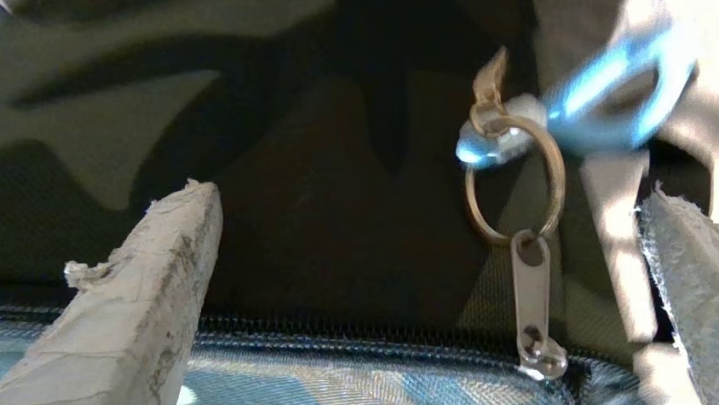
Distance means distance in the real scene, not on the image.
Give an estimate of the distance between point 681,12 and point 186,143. It's about 21.4 centimetres.
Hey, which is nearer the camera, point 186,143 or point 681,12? It's point 186,143.
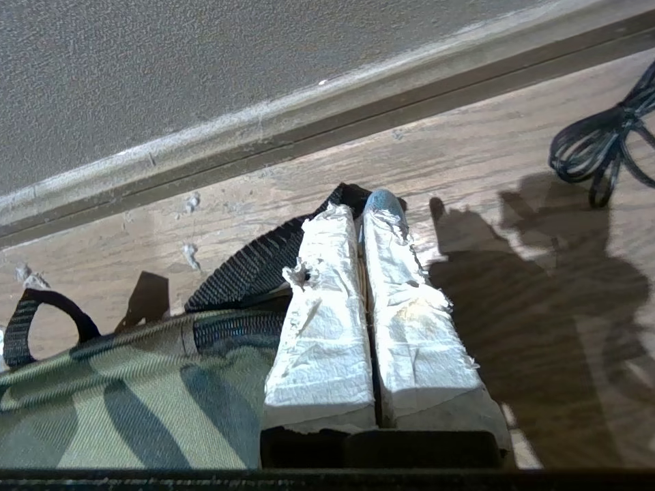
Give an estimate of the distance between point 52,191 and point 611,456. It's about 45.1 centimetres.
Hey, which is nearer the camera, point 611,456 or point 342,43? It's point 342,43.
